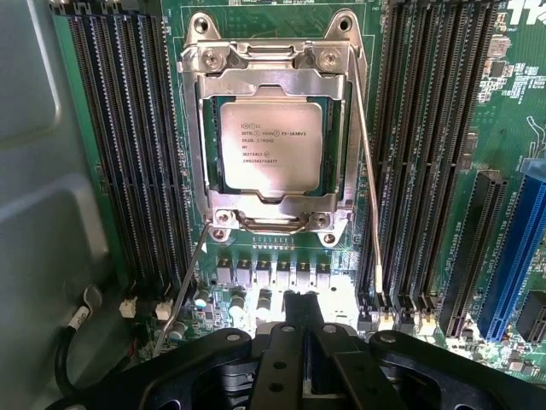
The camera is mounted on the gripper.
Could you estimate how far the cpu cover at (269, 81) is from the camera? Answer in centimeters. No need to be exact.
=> 13 centimeters
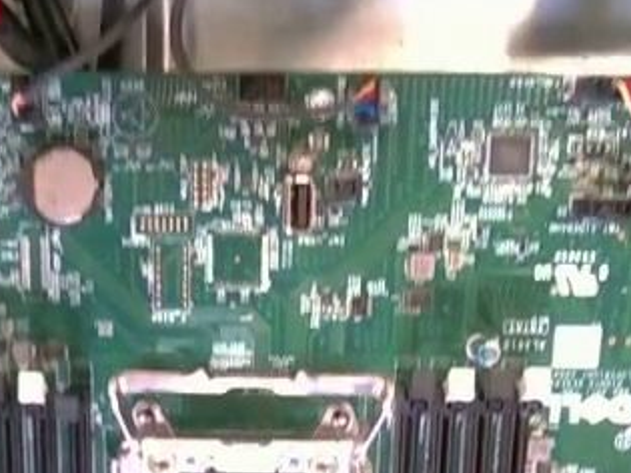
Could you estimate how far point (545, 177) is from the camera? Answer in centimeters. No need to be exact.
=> 23 centimeters
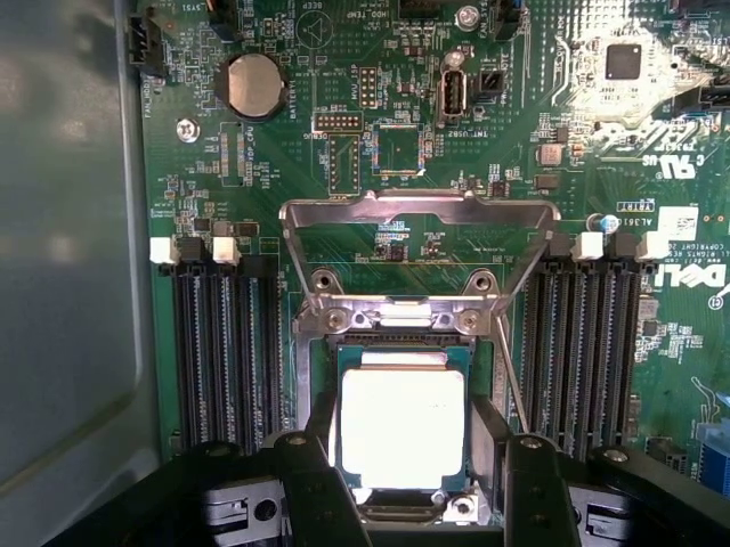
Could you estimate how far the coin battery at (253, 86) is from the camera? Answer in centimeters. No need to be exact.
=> 15 centimeters
